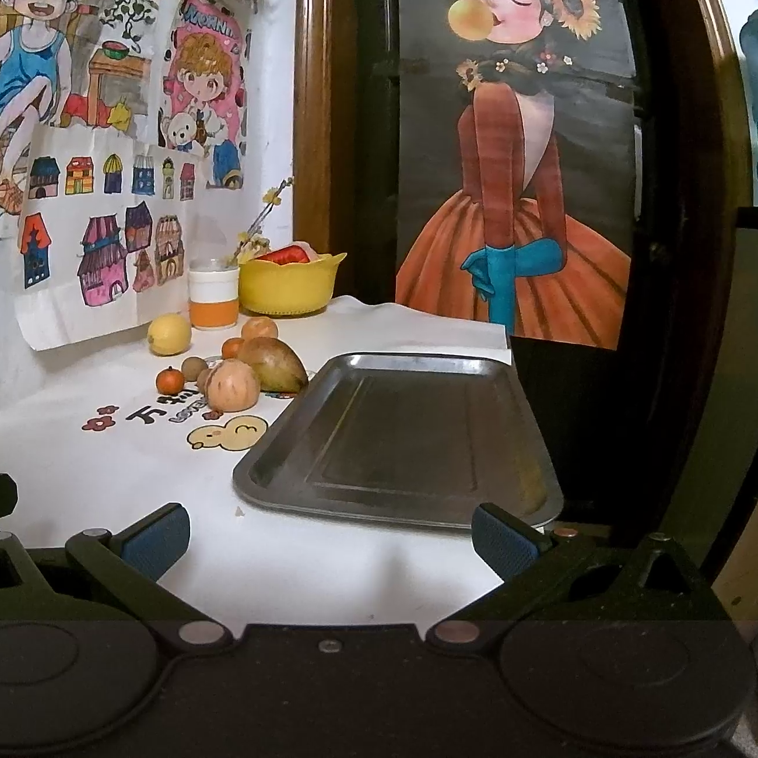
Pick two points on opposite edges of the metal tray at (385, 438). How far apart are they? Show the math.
Real size ≈ 20.9 cm
Edge pixels: (267, 431), (544, 446)
Size in pixels = √((544 − 267)² + (446 − 431)²) = 277 px
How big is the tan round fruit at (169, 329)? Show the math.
Real size ≈ 5.3 cm
Edge pixels: (169, 313), (169, 355)
Size in pixels = 355 − 313 = 42 px
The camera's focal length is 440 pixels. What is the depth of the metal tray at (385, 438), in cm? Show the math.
Distance = focal length × real size / size in pixels = 440 × 20.9 / 277 = 33.2 cm
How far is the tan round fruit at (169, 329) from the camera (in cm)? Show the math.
Distance = focal length × real size / size in pixels = 440 × 5.3 / 42 = 55.5 cm
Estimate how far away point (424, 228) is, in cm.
97.1
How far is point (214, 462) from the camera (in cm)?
30.6
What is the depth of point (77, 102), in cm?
36.1
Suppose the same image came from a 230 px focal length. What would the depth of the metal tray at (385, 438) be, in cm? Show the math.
Distance = focal length × real size / size in pixels = 230 × 20.9 / 277 = 17.4 cm
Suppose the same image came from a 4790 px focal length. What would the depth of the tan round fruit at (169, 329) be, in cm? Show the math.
Distance = focal length × real size / size in pixels = 4790 × 5.3 / 42 = 604.5 cm
